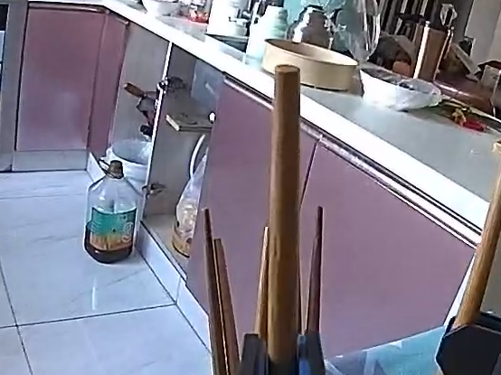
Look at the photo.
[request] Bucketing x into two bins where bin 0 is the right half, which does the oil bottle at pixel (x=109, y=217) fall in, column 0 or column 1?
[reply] Column 1
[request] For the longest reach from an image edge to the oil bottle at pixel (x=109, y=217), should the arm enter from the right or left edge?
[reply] Right
